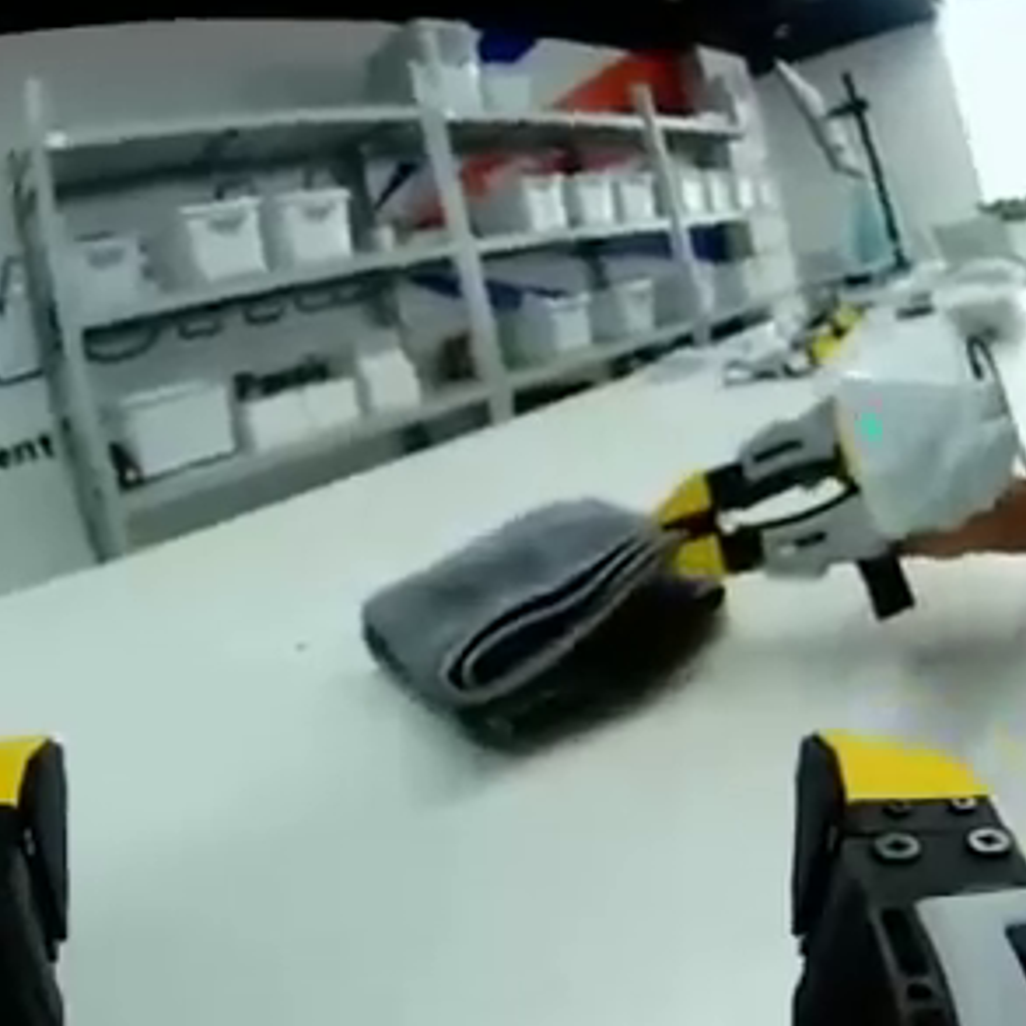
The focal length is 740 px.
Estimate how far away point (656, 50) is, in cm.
485.4
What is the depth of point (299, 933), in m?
0.237
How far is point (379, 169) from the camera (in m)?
3.369
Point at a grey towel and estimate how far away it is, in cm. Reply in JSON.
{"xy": [481, 628], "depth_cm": 34.5}
